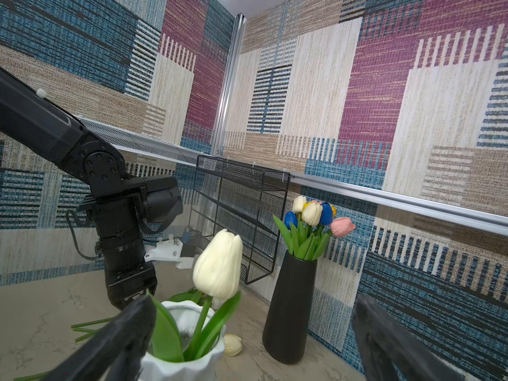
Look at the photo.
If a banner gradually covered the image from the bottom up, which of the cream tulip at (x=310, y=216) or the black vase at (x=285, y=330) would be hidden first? the black vase
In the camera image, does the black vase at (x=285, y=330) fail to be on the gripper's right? no
